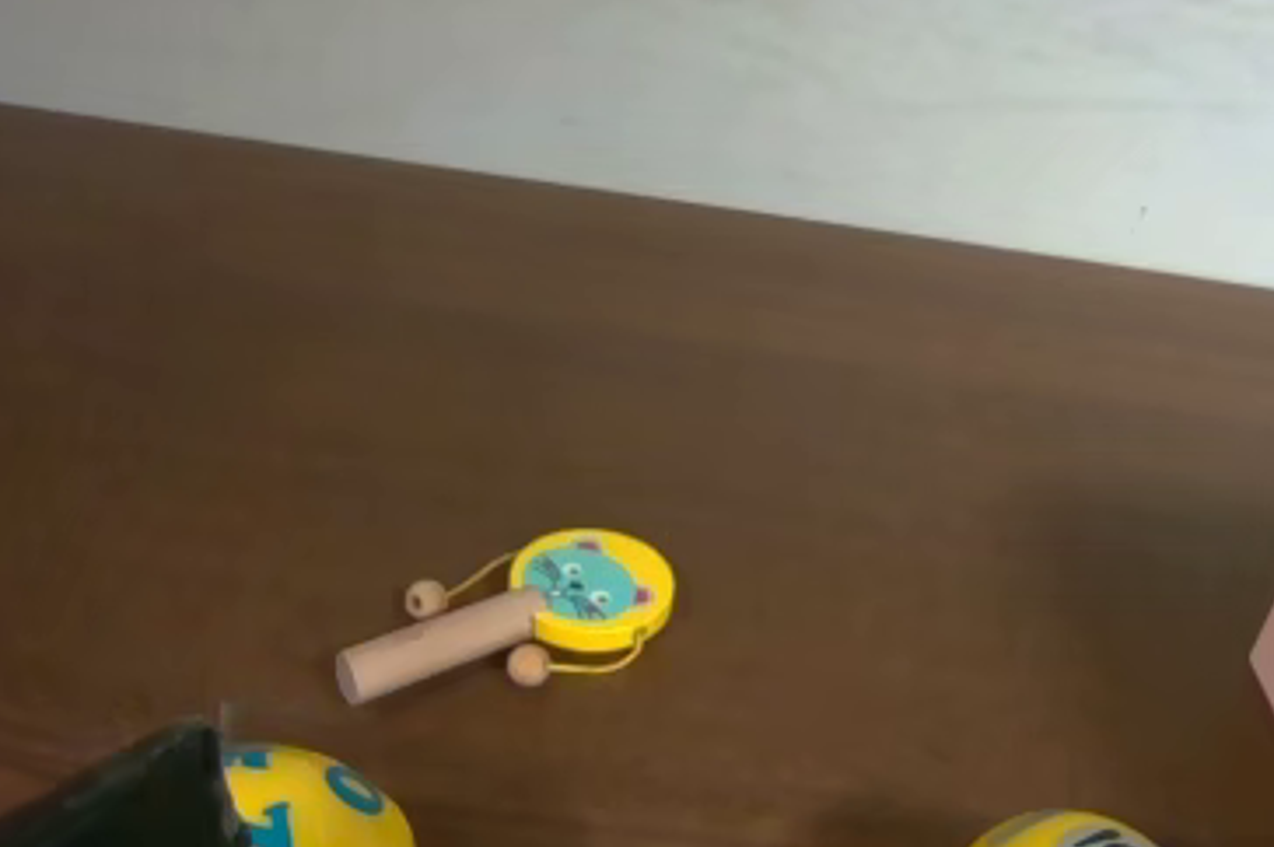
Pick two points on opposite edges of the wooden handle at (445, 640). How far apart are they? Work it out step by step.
Actual span ≈ 5.8 cm
Edge pixels: (342, 680), (544, 603)
Span in the image = √((544 − 342)² + (680 − 603)²) = 216 px
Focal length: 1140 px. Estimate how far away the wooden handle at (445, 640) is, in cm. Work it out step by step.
Distance from the camera = focal length × actual span / span in the image = 1140 × 5.8 / 216 = 30.6 cm
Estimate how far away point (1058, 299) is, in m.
0.580
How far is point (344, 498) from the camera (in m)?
0.380
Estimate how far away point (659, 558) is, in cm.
35.7
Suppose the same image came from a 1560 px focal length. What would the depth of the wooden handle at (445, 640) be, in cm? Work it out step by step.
Distance from the camera = focal length × actual span / span in the image = 1560 × 5.8 / 216 = 41.9 cm
